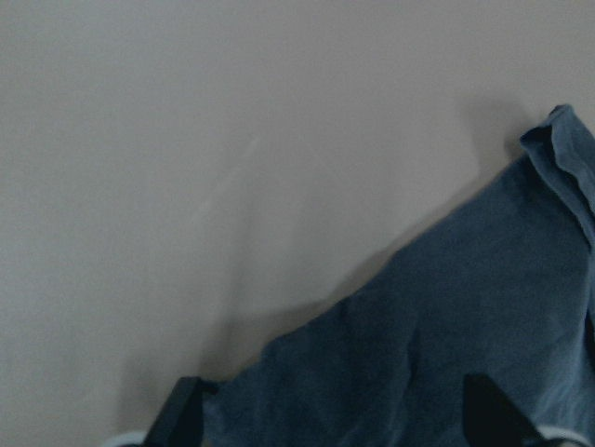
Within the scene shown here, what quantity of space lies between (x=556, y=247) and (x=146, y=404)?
9.35 inches

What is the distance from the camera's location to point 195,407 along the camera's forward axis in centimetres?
14.1

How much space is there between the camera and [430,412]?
0.730 ft

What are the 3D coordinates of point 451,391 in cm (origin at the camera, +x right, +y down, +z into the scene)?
(8.0, 8.6, 22.5)

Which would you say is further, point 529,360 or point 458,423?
point 529,360

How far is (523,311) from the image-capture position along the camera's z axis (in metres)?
0.243

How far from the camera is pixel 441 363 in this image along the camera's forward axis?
0.747 ft

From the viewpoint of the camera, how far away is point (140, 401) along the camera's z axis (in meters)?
0.177

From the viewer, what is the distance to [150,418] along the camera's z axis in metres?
0.179

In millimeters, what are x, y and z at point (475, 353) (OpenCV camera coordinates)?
(96, 68, 233)

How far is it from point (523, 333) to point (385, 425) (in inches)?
3.78

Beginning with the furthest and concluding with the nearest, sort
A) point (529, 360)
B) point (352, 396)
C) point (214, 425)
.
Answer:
point (529, 360)
point (352, 396)
point (214, 425)

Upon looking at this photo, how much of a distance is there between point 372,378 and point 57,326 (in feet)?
0.468

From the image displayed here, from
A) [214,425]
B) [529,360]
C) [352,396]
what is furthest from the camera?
[529,360]

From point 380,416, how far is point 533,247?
0.133 m

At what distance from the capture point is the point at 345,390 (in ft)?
0.683

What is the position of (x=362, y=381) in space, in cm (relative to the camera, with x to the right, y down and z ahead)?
(3.2, 7.6, 21.2)

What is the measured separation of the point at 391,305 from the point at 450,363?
4.7 cm

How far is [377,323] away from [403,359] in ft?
0.080

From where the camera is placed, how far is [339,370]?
20.8 centimetres

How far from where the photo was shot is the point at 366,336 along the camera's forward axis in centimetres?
21.4

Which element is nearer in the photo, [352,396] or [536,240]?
[352,396]

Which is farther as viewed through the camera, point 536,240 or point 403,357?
point 536,240
